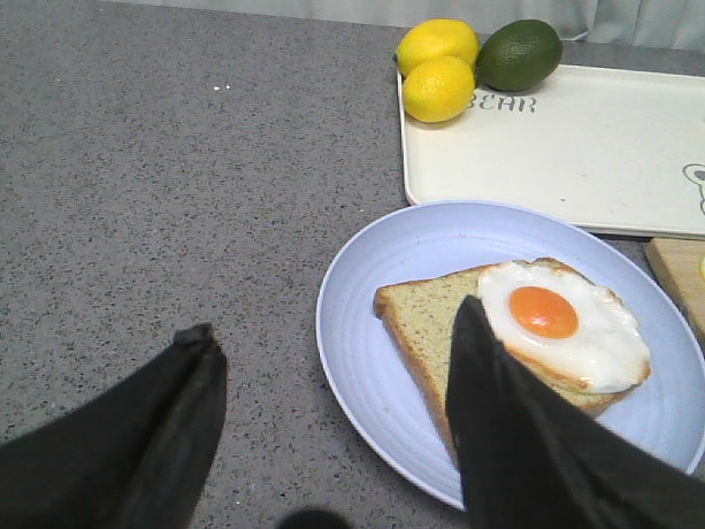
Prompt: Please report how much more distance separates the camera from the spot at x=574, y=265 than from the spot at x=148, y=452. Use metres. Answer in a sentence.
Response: The range offset of the spot at x=574, y=265 beyond the spot at x=148, y=452 is 0.317 m.

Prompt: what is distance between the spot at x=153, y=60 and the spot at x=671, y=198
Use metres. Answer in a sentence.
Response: The 3D distance between the spot at x=153, y=60 and the spot at x=671, y=198 comes to 0.509 m.

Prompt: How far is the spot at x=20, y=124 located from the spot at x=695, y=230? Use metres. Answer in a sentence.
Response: From the spot at x=20, y=124 to the spot at x=695, y=230 it is 0.563 m.

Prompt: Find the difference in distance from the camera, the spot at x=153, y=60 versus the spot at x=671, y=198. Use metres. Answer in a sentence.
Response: Subtracting the depth of the spot at x=671, y=198 from that of the spot at x=153, y=60 gives 0.101 m.

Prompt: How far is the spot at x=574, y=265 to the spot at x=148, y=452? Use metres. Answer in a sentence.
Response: Measured in 3D, the distance from the spot at x=574, y=265 to the spot at x=148, y=452 is 0.366 m.

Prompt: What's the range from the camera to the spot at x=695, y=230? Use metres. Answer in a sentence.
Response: The z-distance from the camera to the spot at x=695, y=230 is 0.444 m.

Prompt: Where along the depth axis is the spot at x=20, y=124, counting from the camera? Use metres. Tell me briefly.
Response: The spot at x=20, y=124 sits 0.484 m from the camera.

